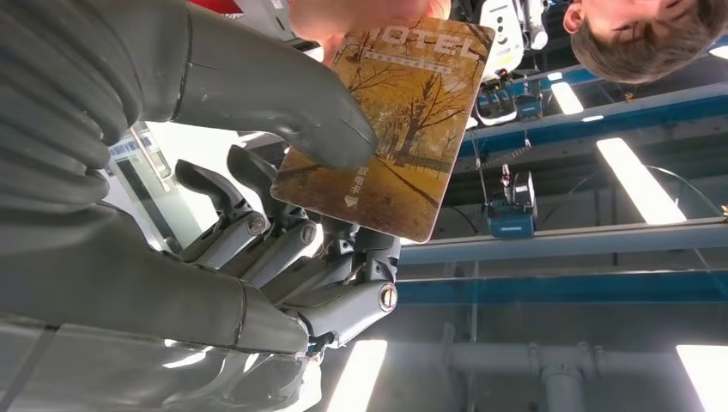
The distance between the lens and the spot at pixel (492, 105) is 81.2 inches.
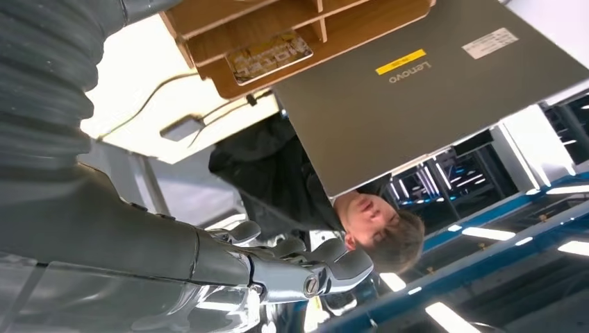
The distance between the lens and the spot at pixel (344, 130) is 15.2 inches.
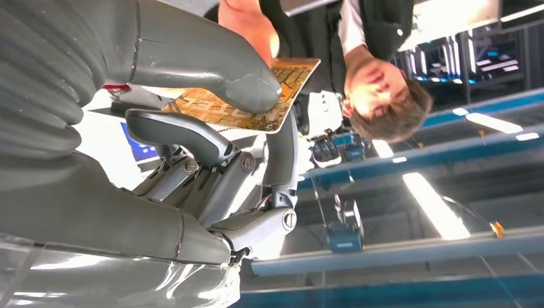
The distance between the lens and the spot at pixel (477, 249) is 79.4 inches.
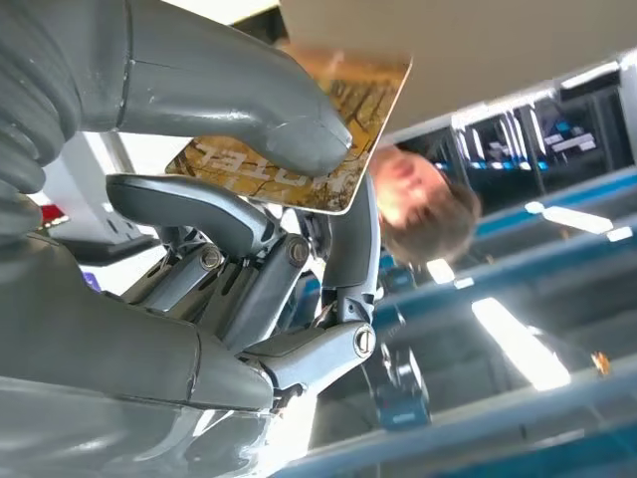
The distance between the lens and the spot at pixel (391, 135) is 12.9 inches.
